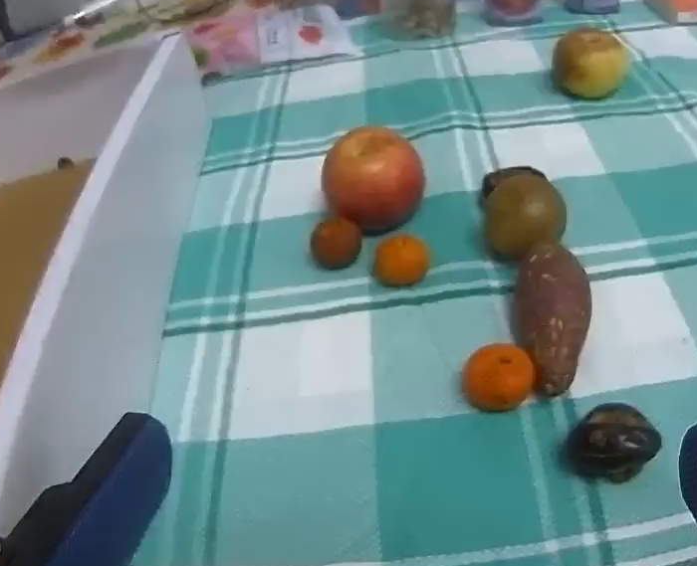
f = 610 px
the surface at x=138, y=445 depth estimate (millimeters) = 105
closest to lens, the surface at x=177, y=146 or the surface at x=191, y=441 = surface at x=191, y=441
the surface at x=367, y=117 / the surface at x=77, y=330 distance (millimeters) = 324
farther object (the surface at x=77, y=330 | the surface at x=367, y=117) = surface at x=367, y=117
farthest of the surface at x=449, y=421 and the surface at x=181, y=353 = surface at x=181, y=353
